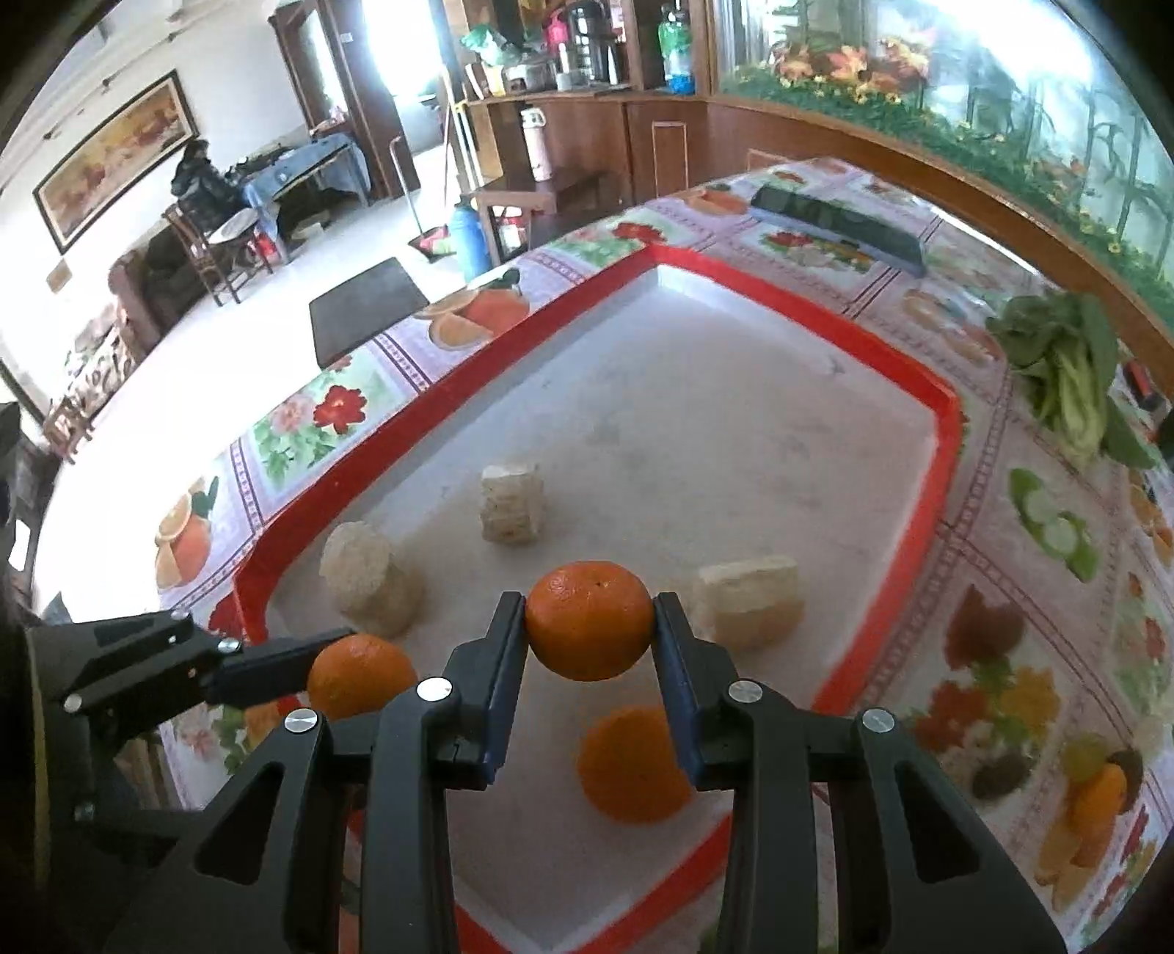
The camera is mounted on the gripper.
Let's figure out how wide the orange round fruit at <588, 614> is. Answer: 0.032 meters
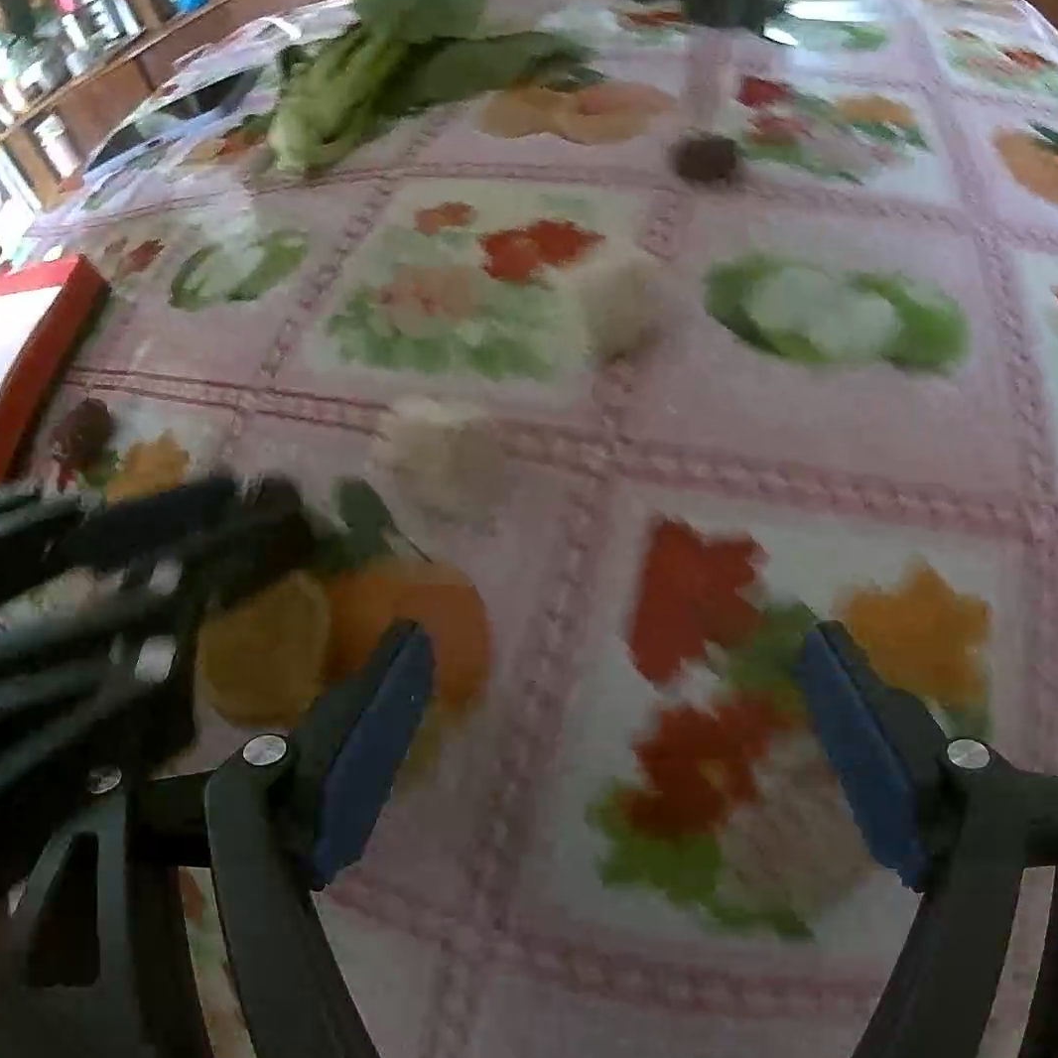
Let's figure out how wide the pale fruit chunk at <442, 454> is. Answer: 0.034 meters
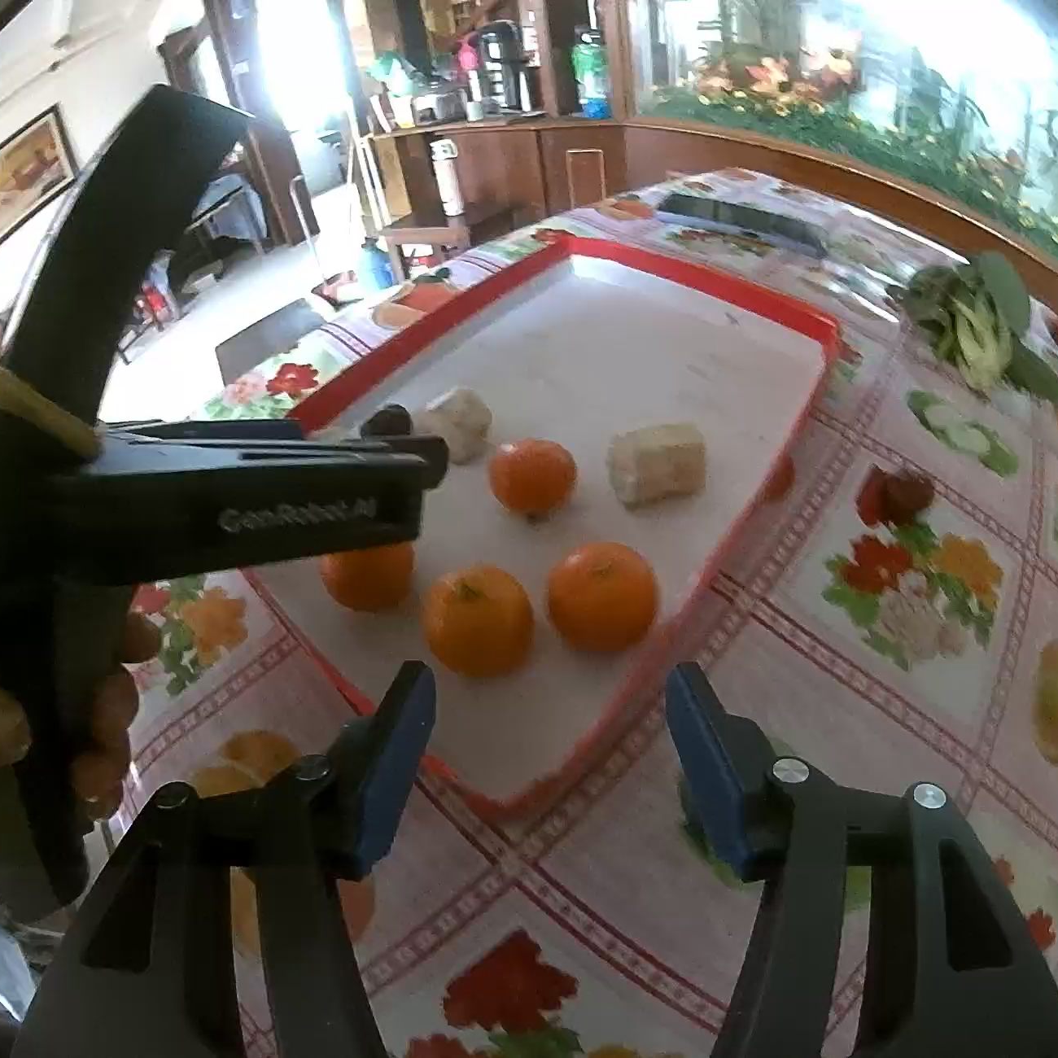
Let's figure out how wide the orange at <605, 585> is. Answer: 0.035 meters
